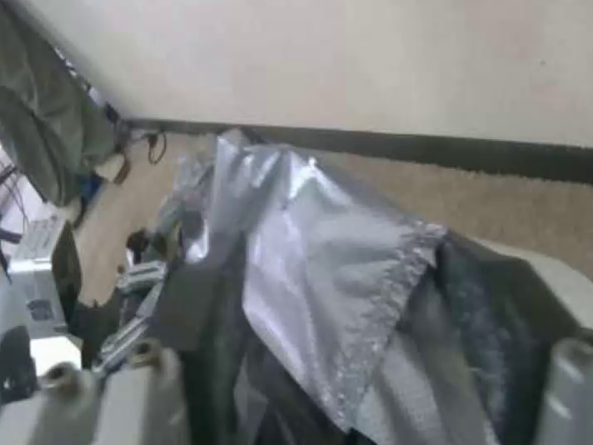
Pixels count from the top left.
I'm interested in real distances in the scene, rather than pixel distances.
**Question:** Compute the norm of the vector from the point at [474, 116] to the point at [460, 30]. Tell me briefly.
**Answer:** Roughly 12.8 centimeters in a straight line.

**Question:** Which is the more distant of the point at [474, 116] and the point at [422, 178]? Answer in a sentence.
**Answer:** I'd go with the point at [422, 178].

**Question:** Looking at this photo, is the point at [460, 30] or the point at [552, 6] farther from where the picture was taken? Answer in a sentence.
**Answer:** The point at [460, 30] lies farther out.

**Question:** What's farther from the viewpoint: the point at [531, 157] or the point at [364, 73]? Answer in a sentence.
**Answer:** It's the point at [364, 73].

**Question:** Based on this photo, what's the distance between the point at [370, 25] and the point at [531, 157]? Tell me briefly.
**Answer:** About 28.3 centimeters apart.

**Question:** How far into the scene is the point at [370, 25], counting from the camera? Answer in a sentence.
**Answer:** Its depth is about 60.8 centimeters.

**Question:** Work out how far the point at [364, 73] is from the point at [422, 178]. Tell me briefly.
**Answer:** Best guess: 18.3 centimeters.

